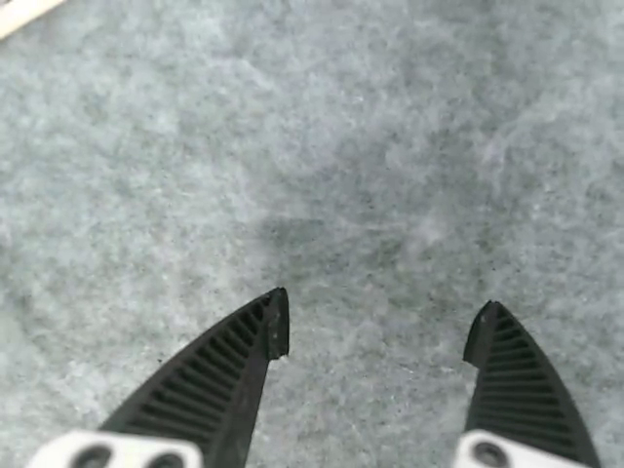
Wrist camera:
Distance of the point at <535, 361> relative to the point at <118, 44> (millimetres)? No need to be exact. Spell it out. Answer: One hundred thirty millimetres
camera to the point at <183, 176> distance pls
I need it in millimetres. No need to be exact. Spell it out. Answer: One hundred twenty-three millimetres
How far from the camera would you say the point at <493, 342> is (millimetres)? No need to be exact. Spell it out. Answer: One hundred five millimetres
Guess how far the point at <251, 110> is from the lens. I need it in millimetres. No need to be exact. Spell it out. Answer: One hundred twenty millimetres
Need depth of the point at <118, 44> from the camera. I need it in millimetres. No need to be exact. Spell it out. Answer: One hundred eighteen millimetres
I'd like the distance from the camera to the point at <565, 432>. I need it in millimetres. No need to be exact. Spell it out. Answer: Eighty millimetres
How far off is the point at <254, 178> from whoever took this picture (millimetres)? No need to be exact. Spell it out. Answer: One hundred twenty-two millimetres
